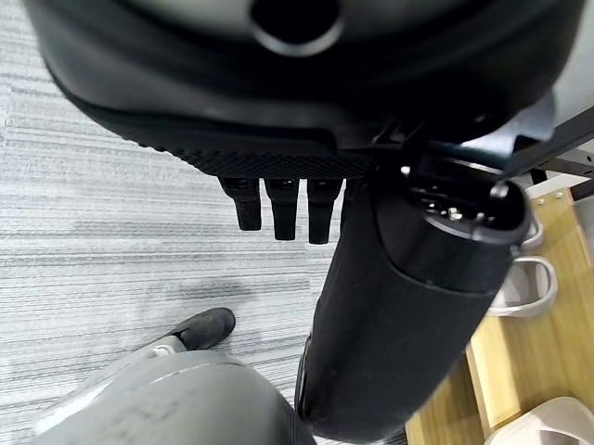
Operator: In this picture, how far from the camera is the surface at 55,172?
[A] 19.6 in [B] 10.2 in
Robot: A
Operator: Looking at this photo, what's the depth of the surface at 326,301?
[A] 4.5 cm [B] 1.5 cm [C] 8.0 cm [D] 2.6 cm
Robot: C
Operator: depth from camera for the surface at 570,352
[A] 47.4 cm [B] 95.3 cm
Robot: A
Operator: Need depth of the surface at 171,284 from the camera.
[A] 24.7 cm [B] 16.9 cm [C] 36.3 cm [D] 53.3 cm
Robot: D
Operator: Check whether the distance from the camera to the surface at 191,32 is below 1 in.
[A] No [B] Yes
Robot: A
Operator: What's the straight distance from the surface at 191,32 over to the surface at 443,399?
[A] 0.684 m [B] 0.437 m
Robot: A
